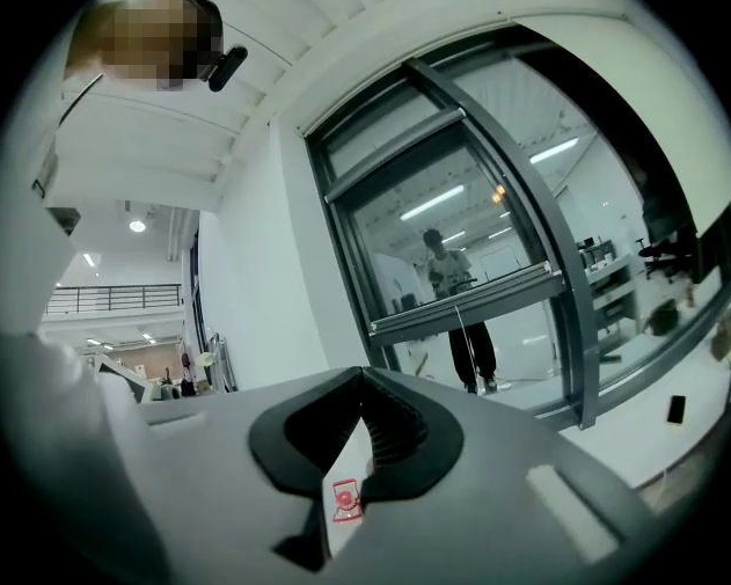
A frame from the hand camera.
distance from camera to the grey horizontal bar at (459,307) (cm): 58.3
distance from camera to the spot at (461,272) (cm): 62.4
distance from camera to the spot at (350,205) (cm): 84.6
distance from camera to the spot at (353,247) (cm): 82.3
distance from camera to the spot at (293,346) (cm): 69.7
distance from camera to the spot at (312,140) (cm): 95.6
